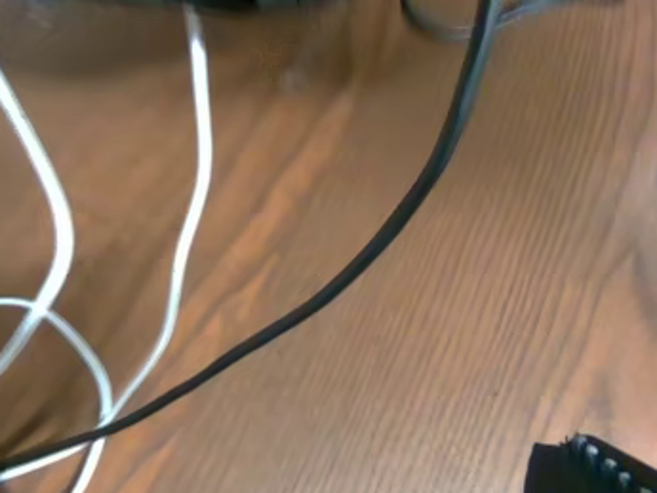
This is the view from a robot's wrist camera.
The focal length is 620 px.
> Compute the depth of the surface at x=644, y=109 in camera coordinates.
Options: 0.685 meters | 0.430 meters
0.430 meters
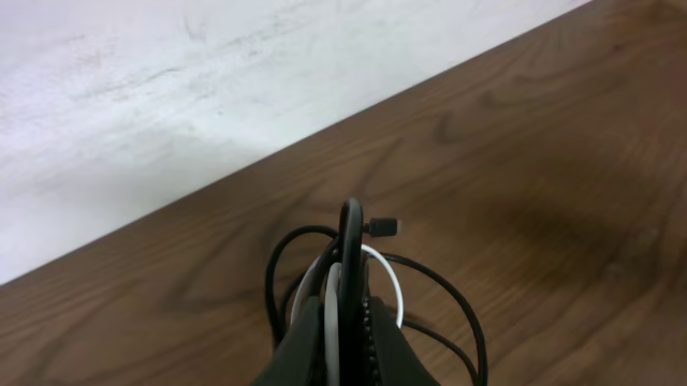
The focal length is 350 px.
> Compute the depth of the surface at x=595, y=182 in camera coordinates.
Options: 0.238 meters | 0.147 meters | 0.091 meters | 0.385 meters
0.385 meters
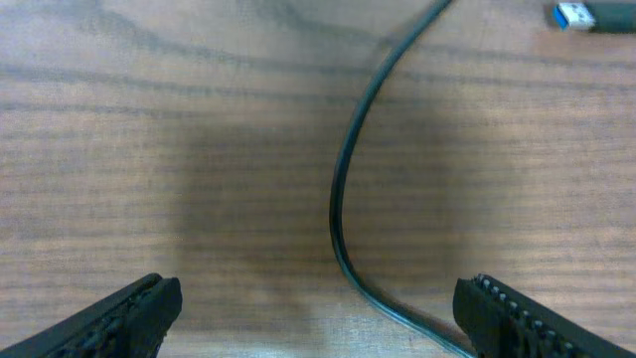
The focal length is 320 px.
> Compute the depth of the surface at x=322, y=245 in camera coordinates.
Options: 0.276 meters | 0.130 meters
0.130 meters
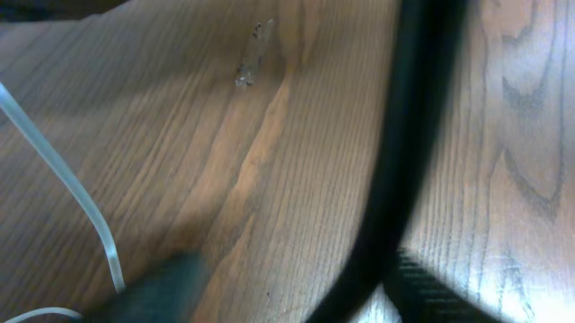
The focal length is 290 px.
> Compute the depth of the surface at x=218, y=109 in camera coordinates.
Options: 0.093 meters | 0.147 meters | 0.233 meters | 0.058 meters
0.233 meters
